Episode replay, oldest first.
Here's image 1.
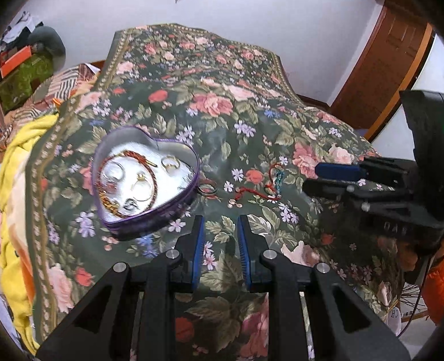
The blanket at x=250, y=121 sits 8.9in from the camera.
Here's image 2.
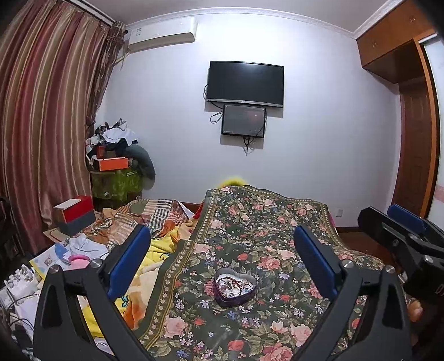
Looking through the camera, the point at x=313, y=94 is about 58.2in away.
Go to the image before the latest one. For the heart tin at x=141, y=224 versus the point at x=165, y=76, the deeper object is the point at x=165, y=76.
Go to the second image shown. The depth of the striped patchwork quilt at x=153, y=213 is 44.6in.
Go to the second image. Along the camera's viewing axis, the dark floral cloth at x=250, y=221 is 33.1in out.
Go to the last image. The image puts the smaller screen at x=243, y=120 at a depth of 61.1in.
